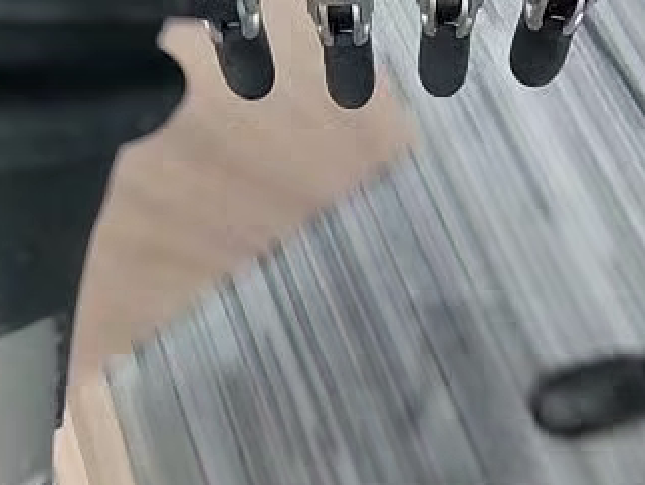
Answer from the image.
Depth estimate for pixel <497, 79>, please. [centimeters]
about 64.0 cm
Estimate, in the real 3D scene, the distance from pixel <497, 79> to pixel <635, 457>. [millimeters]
about 375 mm
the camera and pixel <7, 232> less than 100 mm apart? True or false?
true
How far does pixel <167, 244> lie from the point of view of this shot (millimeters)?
about 506 mm
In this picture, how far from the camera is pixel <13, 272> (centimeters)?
about 6.2 cm
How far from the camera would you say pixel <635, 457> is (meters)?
about 0.552 m
